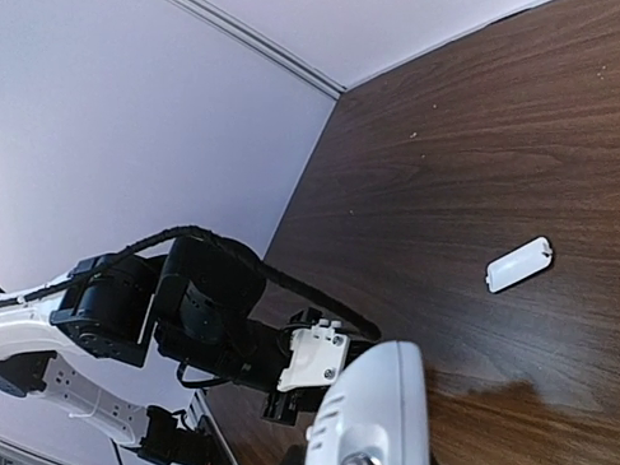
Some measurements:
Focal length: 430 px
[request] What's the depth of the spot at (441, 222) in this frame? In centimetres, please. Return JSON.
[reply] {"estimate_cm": 43.1}
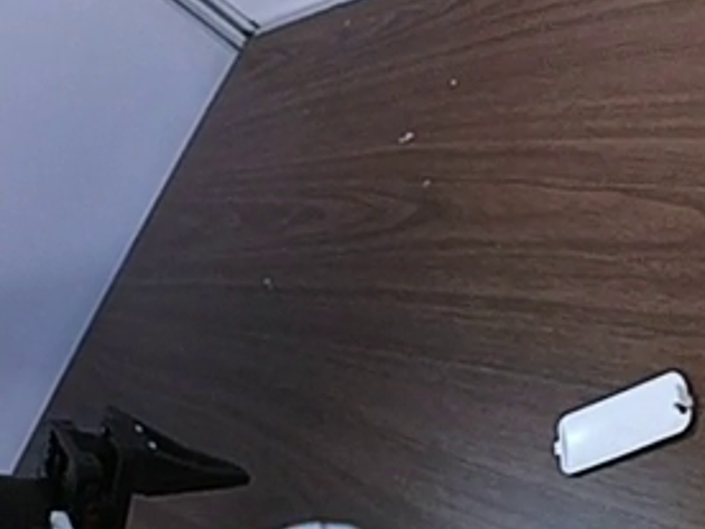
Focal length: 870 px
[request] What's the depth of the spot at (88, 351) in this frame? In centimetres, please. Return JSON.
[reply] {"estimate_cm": 77.9}
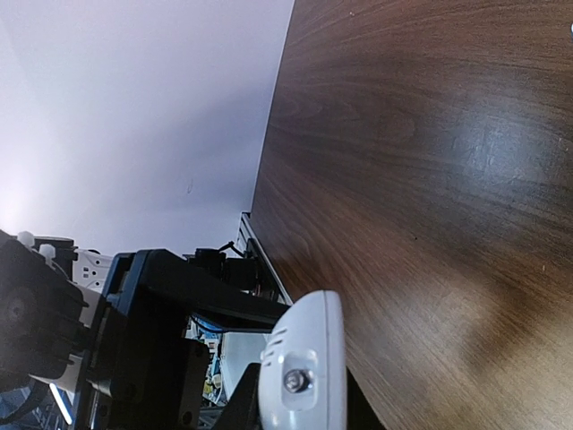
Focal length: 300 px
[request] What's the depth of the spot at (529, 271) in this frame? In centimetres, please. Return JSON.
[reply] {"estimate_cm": 13.3}
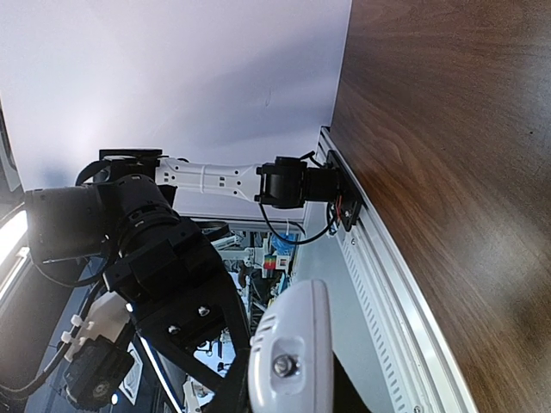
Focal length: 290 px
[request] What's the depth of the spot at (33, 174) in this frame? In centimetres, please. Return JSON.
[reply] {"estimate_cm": 68.7}
